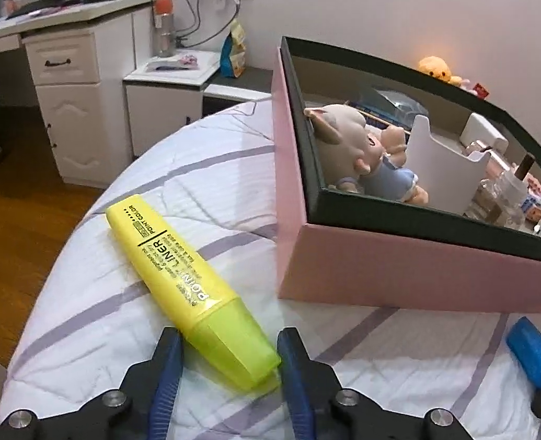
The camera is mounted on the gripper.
Can you see the pink box? Answer: Yes
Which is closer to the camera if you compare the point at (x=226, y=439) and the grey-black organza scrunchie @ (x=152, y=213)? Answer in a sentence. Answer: This image doesn't seem to have a grey-black organza scrunchie in it.
Please report the distance between the lens and the yellow highlighter @ (x=181, y=286). No need to be exact. Answer in a sentence. Answer: Measured from the camera, the yellow highlighter @ (x=181, y=286) is 11 centimeters away.
